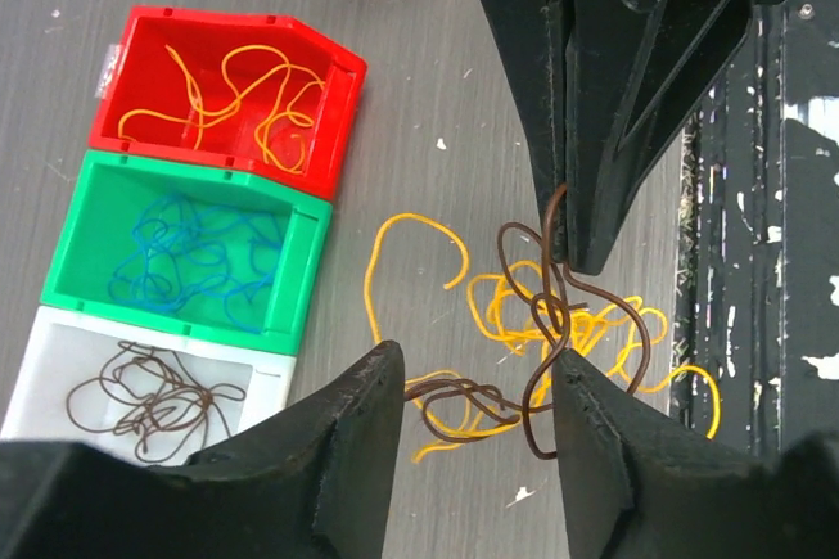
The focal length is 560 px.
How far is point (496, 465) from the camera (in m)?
0.41
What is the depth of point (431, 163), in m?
0.46
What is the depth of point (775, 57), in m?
0.42
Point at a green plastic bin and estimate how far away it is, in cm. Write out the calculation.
Position in the image: (126, 181)
Edges: (65, 220), (313, 276)
Size in the image = √((313 − 65)² + (276 − 220)²) = 254 px
Real size ≈ 18.6 cm
Depth = focal length × real size ÷ size in the image = 560 × 18.6 ÷ 254 = 41.0 cm
